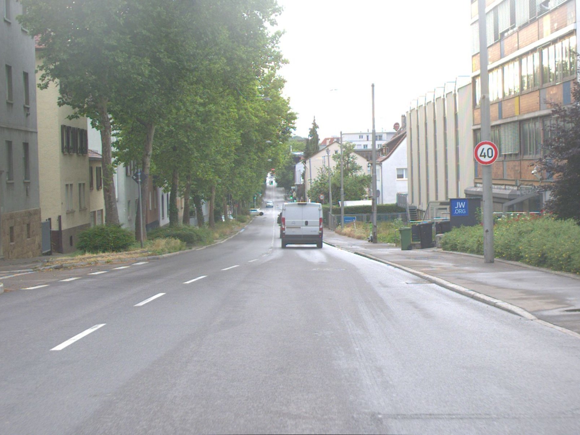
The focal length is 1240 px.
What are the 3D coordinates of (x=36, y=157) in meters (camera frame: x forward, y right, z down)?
(53.01, -10.81, -2.55)

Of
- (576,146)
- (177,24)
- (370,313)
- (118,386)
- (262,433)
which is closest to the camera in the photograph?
(262,433)

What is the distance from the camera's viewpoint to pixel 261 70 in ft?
208

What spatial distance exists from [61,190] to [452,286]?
132 ft

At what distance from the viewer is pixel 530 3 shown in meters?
62.9

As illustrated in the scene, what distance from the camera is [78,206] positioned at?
63.4 meters

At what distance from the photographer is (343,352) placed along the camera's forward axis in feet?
40.8

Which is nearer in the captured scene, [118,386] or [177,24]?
[118,386]

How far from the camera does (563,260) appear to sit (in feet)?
85.5

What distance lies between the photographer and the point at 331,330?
14.7 metres

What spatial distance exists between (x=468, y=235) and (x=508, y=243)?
836cm

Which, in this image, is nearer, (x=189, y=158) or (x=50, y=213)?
(x=50, y=213)

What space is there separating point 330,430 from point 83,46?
32.4 meters

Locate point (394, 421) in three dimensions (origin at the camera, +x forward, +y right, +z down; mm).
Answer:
(8648, 727, 1409)

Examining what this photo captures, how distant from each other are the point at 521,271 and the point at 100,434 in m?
19.4

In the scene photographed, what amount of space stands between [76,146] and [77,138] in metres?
0.40

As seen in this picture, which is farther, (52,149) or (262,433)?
(52,149)

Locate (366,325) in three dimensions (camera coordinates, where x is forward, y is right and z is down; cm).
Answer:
(1544, 95, 134)

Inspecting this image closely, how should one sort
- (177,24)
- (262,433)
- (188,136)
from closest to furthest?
(262,433) → (177,24) → (188,136)

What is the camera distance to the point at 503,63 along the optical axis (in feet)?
233

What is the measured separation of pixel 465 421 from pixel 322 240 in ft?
171

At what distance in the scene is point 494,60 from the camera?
7464cm

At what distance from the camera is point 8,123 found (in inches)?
1845
